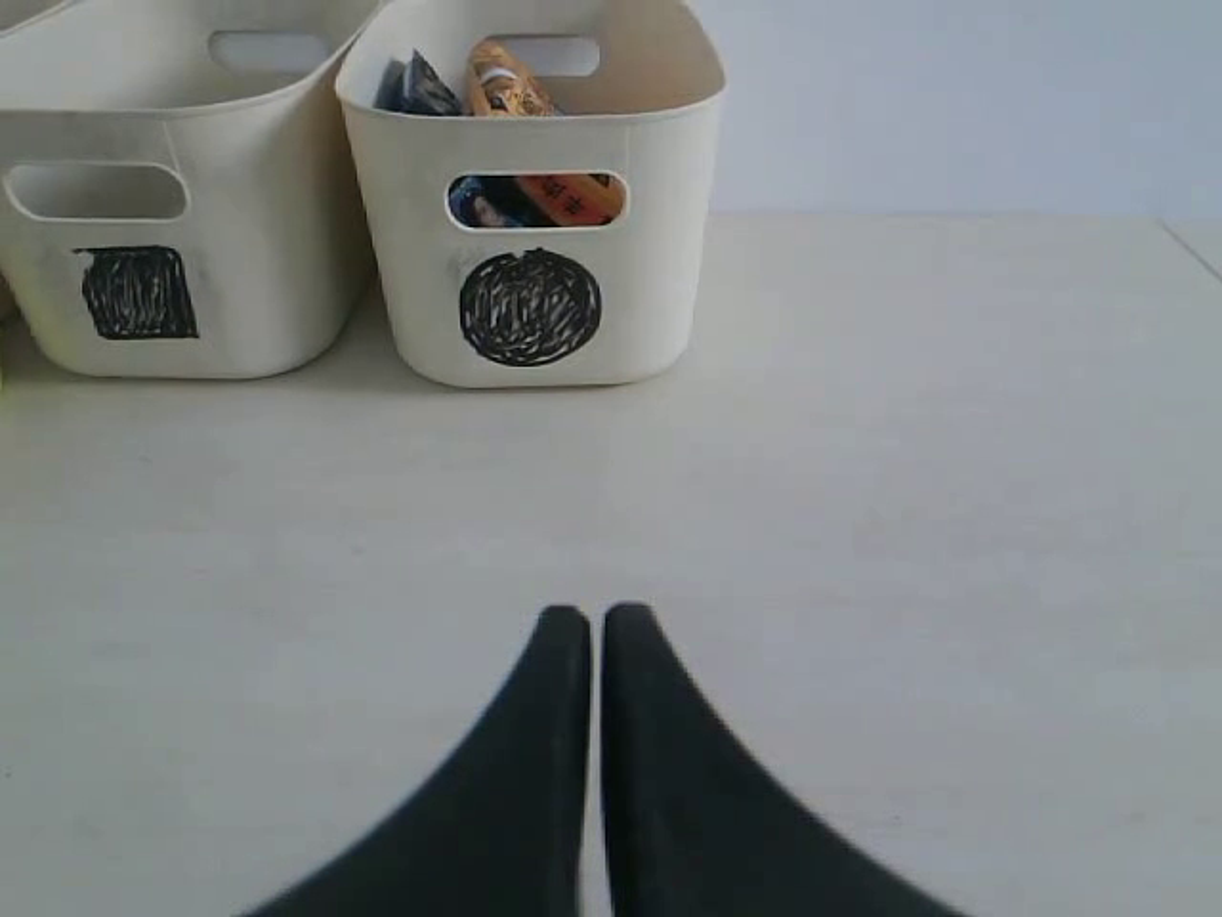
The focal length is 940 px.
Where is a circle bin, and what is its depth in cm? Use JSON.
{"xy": [631, 268], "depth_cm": 44.1}
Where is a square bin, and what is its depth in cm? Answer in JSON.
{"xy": [247, 289], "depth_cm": 45.7}
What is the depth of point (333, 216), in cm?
48.5
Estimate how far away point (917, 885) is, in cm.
27.6
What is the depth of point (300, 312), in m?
0.483
